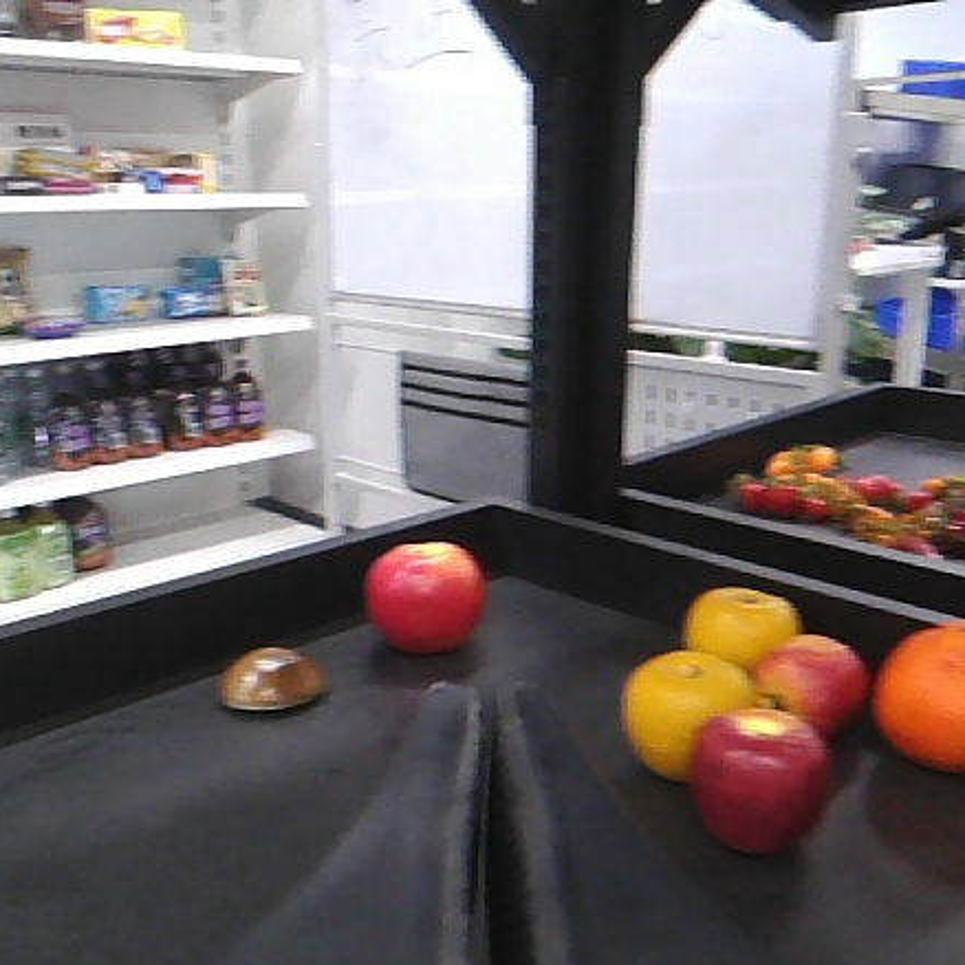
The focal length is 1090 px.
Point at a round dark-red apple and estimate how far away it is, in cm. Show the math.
Pixel: (426, 589)
Endpoints: (366, 598), (483, 598)
Size in pixels = 483 - 366 = 117 px
Real size: about 9.3 cm
Distance from the camera = focal length * real size / size in pixels = 1090 * 9.3 / 117 = 86.6 cm
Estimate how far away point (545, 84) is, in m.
0.96
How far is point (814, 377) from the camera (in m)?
1.59
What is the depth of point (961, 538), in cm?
111.3
